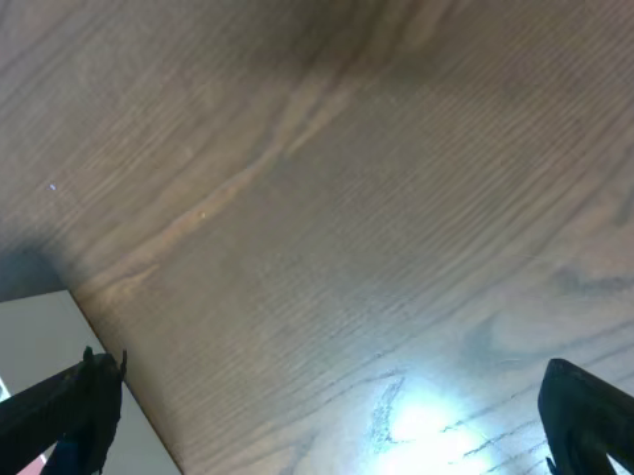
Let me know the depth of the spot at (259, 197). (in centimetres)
That's 33.0 centimetres.
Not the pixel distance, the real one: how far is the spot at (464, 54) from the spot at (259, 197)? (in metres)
0.177 metres
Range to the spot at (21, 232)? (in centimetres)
38.9 centimetres or so.
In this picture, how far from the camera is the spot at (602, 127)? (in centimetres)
Roughly 26.9 centimetres from the viewpoint.
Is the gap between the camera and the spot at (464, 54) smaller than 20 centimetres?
No.
